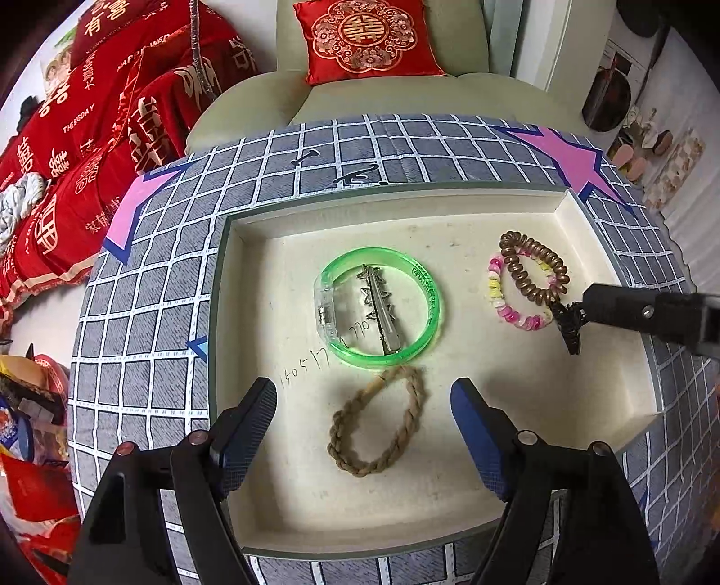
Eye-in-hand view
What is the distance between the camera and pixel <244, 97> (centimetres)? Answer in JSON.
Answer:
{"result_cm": 46.1}
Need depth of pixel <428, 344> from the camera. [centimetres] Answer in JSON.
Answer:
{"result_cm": 16.2}
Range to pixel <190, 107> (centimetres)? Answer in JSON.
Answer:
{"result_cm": 46.8}
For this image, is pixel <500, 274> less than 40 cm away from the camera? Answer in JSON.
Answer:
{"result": true}
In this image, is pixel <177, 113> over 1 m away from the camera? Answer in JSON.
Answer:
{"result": false}
